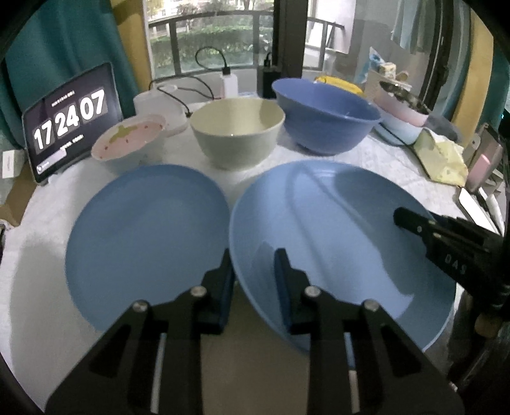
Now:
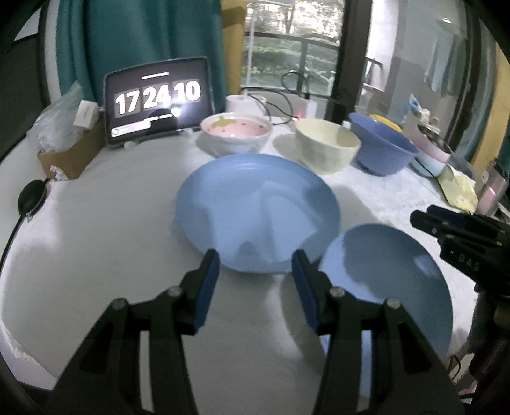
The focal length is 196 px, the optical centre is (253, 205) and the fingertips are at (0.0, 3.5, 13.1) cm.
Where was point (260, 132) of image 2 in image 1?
[149, 138]
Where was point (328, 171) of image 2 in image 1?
[244, 164]
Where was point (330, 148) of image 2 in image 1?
[231, 138]
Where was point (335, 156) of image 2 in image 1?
[243, 146]
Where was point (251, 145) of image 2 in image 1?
[139, 159]
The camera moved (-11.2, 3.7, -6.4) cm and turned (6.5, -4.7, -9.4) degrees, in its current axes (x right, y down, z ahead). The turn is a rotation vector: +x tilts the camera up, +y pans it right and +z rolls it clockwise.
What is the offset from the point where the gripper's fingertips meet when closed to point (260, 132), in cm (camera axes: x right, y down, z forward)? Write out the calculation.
Match in image 1: (149, 138)
Lens distortion: too large to triangulate
Estimated depth ~ 33.9 cm
Right of the camera ~ 1.3 cm
Down from the camera ~ -13.2 cm
Offset = (right, down, depth) - fingertips = (1.3, -13.2, 33.9) - (0.0, 3.5, 13.1) = (1.3, -16.7, 20.8) cm
Between the fingers? no
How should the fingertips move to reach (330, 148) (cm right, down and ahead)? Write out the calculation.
Match in image 1: (231, 138)
Lens distortion: too large to triangulate
Estimated depth ~ 26.2 cm
Right of the camera ~ 11.3 cm
Down from the camera ~ -8.3 cm
Offset = (right, down, depth) - fingertips = (11.3, -8.3, 26.2) - (0.0, 3.5, 13.1) = (11.3, -11.8, 13.1) cm
Between the fingers? no
